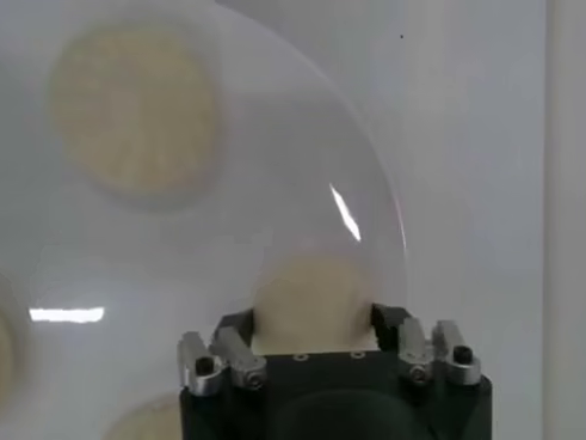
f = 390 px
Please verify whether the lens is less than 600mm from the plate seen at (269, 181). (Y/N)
Y
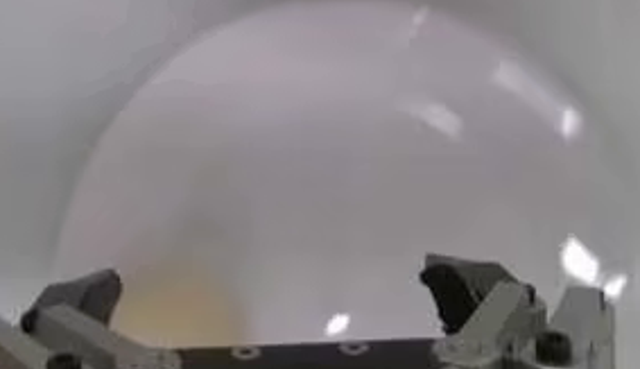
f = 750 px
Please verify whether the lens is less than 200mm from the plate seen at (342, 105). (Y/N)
N
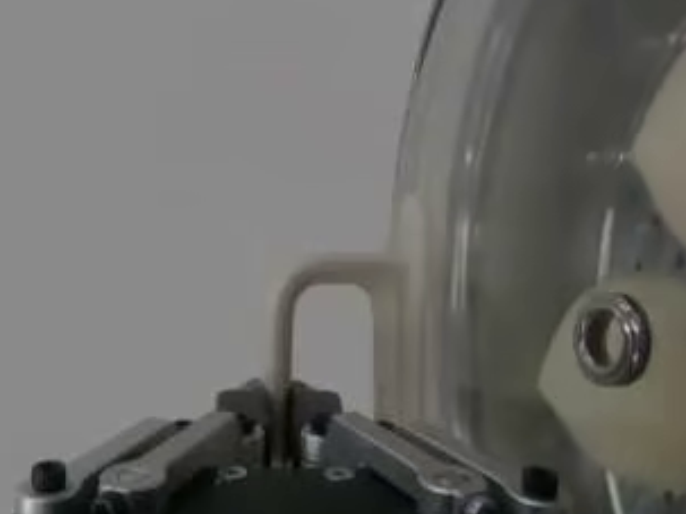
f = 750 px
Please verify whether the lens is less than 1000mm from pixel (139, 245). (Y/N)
Y
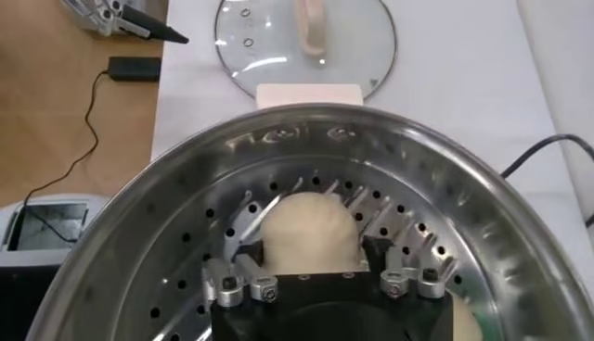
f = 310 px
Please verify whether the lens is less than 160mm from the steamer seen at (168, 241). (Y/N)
N
